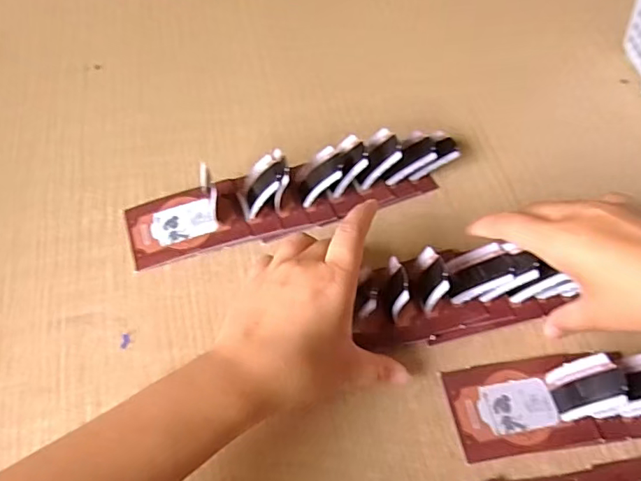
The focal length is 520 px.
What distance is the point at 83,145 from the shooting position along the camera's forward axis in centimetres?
41.0

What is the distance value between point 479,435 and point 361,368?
0.281 ft

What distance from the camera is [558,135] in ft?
1.50

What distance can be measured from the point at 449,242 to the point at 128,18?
0.38m

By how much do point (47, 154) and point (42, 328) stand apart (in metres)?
0.15

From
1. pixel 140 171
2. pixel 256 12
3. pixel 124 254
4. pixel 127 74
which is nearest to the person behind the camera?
pixel 124 254

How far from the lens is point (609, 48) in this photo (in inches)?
20.51

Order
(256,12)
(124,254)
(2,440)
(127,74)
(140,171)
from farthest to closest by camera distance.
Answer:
(256,12)
(127,74)
(140,171)
(124,254)
(2,440)

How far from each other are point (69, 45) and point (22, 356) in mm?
303

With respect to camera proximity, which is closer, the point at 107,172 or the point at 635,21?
the point at 107,172

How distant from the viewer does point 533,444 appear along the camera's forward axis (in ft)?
1.03

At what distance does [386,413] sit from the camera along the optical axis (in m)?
0.32

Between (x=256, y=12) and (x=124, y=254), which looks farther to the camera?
(x=256, y=12)

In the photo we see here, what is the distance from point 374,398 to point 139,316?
0.16m

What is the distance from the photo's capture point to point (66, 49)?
0.47m

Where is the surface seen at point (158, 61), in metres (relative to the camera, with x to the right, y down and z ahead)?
(-0.148, -0.163, 0.468)

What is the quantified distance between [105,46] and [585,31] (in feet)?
1.54

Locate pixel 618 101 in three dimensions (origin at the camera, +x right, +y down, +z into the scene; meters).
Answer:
(0.271, -0.127, 0.489)

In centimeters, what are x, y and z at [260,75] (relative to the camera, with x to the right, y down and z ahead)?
(-5.5, -14.9, 46.8)

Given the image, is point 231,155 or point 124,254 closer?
point 124,254

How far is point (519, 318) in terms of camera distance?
0.36m

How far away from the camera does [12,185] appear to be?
0.39m

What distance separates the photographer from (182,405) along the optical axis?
23.0cm
